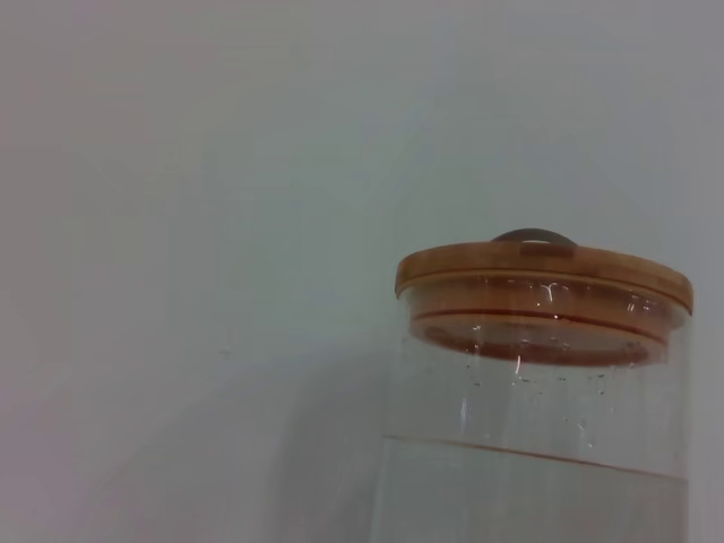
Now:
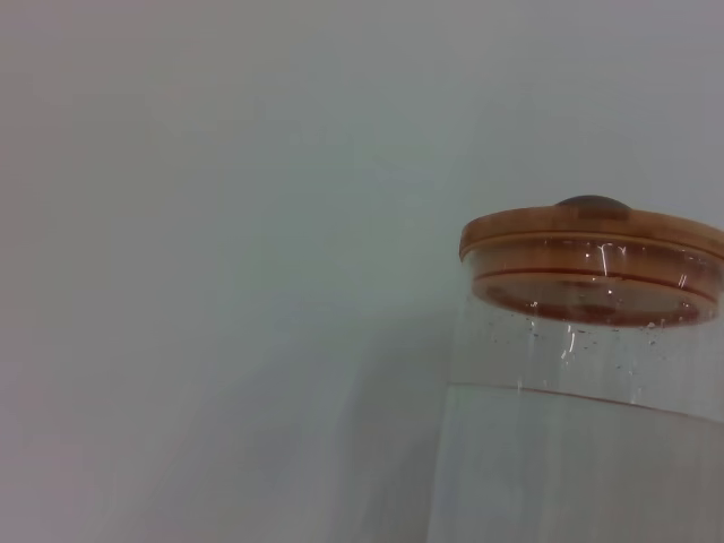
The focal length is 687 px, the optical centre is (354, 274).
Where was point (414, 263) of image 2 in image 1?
[350, 299]
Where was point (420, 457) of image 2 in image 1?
[355, 513]
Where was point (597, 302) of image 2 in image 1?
[542, 346]
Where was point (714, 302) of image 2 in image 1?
[664, 344]
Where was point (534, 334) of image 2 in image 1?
[475, 382]
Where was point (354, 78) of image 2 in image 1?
[286, 103]
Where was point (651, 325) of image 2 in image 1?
[599, 371]
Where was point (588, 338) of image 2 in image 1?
[533, 388]
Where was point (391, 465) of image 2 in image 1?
[324, 523]
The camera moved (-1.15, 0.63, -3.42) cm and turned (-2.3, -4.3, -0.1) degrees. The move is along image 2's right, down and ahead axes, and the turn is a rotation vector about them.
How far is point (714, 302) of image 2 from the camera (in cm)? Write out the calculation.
In image 1: (664, 344)
Lens distortion: small
Without the rotation = (664, 344) rotated by (2.3, 4.3, 0.1) degrees = (727, 319)
Disparity in y = 319 - 302 = 17 px
Pixels from centre = 319 - 274 = 45 px
Depth = (focal length * move down - pixels from centre * move ahead) / disparity = (687 * 0.63 - 45 * (-3.42)) / 17 = (432.81 - (-153.9)) / 17 = 586.71 / 17 = 34.5 cm
